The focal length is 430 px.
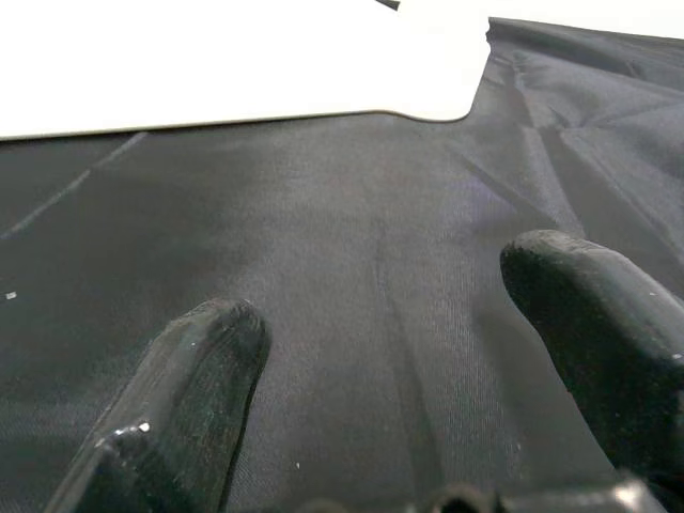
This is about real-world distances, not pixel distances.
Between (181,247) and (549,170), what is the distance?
0.170 m

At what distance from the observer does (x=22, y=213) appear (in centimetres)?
15.1

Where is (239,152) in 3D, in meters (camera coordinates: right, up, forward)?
(-0.046, 0.044, 0.190)

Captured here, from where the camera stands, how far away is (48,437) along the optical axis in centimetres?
9.9

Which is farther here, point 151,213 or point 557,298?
point 151,213

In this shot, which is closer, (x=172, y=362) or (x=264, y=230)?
(x=172, y=362)

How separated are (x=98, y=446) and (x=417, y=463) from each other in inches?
2.70

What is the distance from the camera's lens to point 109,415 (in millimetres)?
60

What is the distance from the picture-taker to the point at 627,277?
0.069 metres

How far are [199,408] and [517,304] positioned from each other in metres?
0.071

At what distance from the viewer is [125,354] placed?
116 mm

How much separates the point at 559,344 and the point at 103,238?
0.462 feet

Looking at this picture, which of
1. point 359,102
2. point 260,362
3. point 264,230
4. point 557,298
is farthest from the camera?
point 359,102

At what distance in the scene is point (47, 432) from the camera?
100 millimetres

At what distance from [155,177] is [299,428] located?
4.75 inches

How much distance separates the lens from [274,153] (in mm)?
192

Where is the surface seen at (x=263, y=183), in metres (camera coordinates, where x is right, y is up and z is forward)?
(-0.033, 0.028, 0.176)

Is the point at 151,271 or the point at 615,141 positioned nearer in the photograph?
the point at 151,271

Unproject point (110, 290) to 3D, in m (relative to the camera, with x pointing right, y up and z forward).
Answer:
(-0.071, -0.011, 0.131)

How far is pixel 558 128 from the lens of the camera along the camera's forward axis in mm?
244

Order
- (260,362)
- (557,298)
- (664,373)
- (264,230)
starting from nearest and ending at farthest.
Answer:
1. (664,373)
2. (557,298)
3. (260,362)
4. (264,230)

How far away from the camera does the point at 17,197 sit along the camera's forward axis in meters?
0.156

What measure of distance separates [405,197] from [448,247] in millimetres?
32
